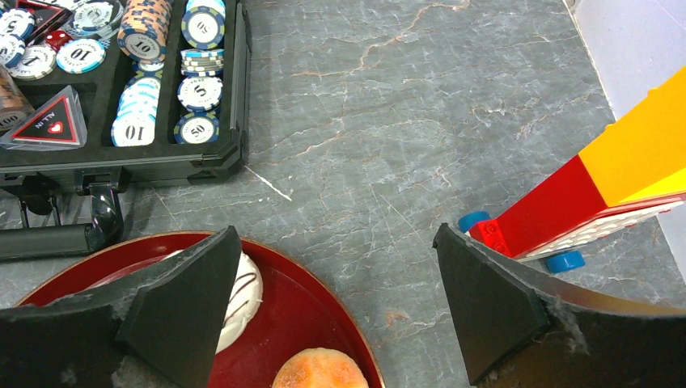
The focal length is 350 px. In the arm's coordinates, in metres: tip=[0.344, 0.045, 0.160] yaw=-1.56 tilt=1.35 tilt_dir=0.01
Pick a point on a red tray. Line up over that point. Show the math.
Red tray: pixel (303, 319)
Going straight down, the gripper lands at: (332, 292)
Error right in the image ≈ -0.021 m
Error up in the image ≈ -0.018 m
Image right, in the arm's axes = (cos(yaw), sin(yaw)) = (cos(-1.56), sin(-1.56)) = (0.011, -1.000)
Image up, in the arm's axes = (-sin(yaw), cos(yaw)) = (1.000, 0.011)
Move = error right × image right + error up × image up = -0.021 × (0.011, -1.000) + (-0.018) × (1.000, 0.011) = (-0.018, 0.021) m
New position = tip + move = (0.344, 0.045) + (-0.018, 0.021) = (0.326, 0.066) m
Distance to move = √((-0.018)² + 0.021²) = 0.028 m
Lined up already (within 0.02 m)? 0.028 ≥ 0.02, so no
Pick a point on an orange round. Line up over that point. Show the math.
Orange round: pixel (320, 368)
Going straight down, the gripper lands at: (332, 292)
Error right in the image ≈ -0.007 m
Error up in the image ≈ -0.051 m
Image right, in the arm's axes = (cos(yaw), sin(yaw)) = (cos(-1.56), sin(-1.56)) = (0.011, -1.000)
Image up, in the arm's axes = (-sin(yaw), cos(yaw)) = (1.000, 0.011)
Move = error right × image right + error up × image up = -0.007 × (0.011, -1.000) + (-0.051) × (1.000, 0.011) = (-0.051, 0.006) m
New position = tip + move = (0.344, 0.045) + (-0.051, 0.006) = (0.293, 0.051) m
Distance to move = √((-0.051)² + 0.006²) = 0.051 m
Lined up already (within 0.02 m)? 0.051 ≥ 0.02, so no
